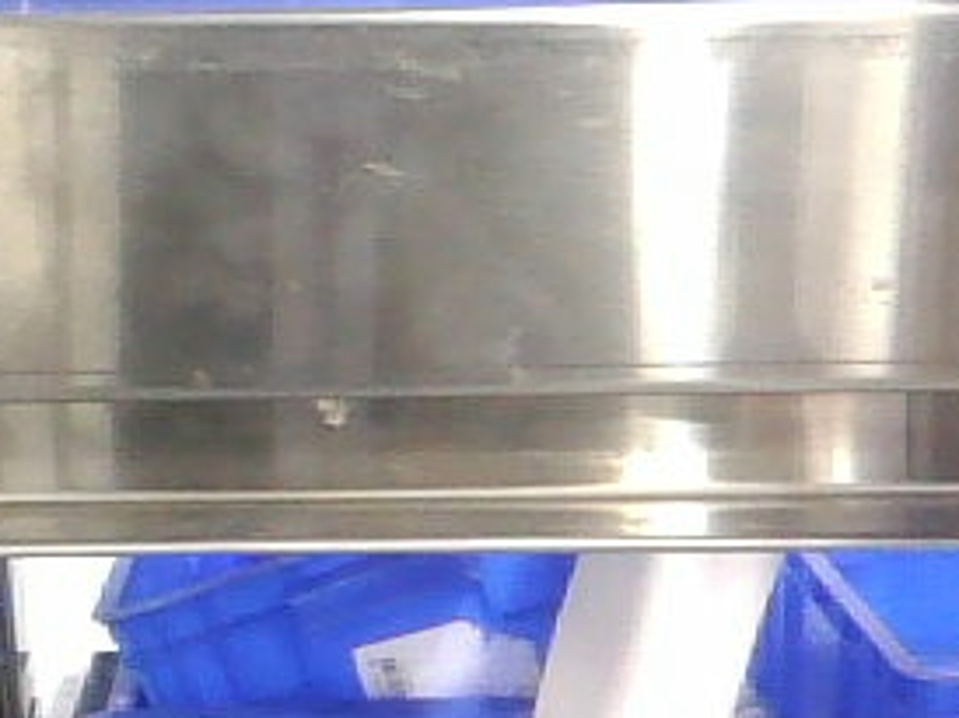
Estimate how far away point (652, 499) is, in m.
0.350
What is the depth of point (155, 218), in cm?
30.8
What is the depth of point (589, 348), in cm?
31.4
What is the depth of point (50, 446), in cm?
35.0
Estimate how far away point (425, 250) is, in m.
0.309
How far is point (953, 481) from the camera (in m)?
0.351
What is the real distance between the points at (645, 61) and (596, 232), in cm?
3.1
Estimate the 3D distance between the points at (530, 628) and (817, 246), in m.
0.663
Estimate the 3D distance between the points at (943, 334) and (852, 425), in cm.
3.9
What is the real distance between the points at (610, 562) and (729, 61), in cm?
63.5
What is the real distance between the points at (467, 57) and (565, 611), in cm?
65.9
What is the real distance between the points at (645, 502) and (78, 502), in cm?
11.6
